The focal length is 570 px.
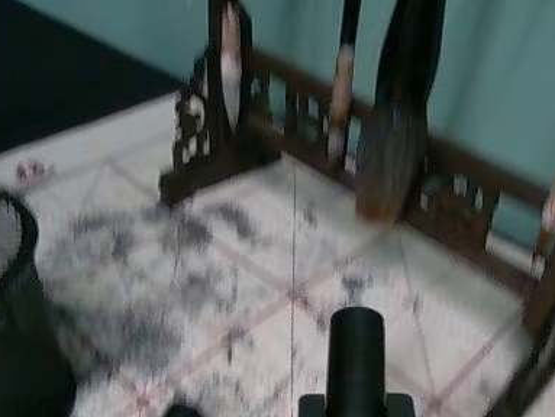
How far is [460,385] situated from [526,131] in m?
0.17

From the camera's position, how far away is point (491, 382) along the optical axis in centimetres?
27.9

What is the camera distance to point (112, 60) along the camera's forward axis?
1.892 ft

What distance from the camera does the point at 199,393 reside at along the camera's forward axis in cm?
27.4

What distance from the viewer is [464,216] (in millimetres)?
274

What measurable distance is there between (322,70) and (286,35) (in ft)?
0.14

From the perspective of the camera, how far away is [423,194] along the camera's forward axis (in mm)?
287

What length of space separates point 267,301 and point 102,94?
0.29 metres

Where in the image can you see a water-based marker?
(357,375)

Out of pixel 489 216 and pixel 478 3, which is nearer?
pixel 489 216

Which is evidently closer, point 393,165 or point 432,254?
point 393,165

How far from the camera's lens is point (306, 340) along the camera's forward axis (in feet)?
0.99

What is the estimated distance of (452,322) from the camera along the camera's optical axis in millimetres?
313

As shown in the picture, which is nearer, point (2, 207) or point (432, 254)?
point (2, 207)

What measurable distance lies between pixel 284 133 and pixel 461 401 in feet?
0.60

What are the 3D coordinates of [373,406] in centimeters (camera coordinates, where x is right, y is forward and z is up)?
(2.7, 15.7, -5.6)

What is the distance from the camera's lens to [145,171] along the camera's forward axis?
425mm

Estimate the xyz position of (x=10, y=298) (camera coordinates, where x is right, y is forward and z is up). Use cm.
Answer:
(-9.4, 21.0, -3.2)
